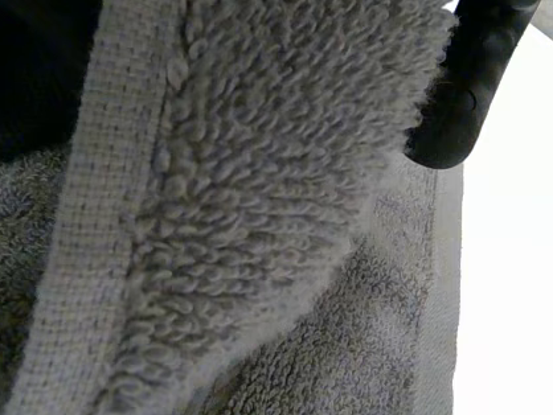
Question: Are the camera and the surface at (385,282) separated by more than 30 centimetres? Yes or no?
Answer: No

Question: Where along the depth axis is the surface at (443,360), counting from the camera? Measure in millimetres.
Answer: 192 millimetres

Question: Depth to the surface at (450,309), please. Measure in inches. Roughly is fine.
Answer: 8 inches

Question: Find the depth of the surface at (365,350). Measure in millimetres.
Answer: 176 millimetres

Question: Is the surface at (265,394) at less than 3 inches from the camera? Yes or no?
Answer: No

